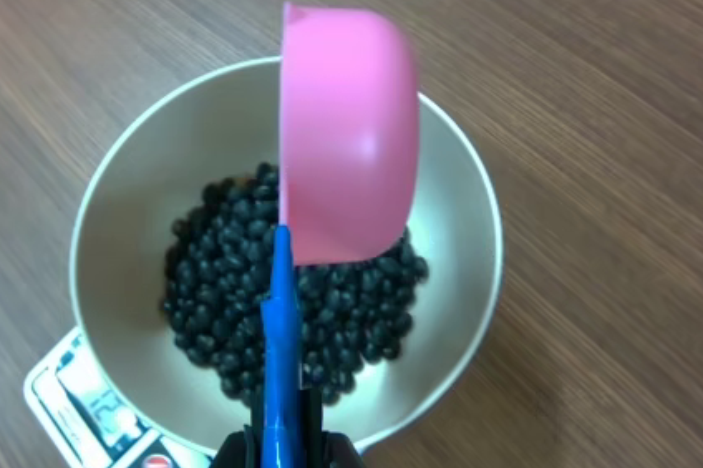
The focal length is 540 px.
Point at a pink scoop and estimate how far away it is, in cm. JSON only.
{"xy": [350, 83], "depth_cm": 13.3}
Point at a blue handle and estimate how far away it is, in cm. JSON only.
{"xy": [281, 312], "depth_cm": 9.5}
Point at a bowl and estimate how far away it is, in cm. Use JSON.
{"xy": [199, 140], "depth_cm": 25.8}
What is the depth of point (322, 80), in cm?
13.4
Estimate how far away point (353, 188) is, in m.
0.137
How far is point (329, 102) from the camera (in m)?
0.133
